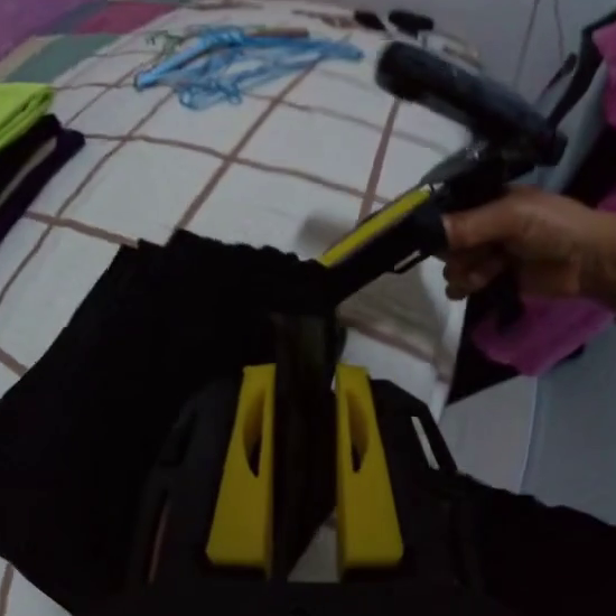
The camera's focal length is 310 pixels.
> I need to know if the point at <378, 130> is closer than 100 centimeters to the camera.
yes
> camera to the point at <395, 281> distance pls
The depth is 36.9 centimeters.
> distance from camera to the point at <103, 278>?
Roughly 30.0 centimeters.
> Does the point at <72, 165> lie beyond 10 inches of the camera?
yes
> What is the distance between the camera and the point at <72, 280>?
That's 31.8 centimeters.
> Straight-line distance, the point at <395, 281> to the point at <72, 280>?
It comes to 38.8 centimeters.
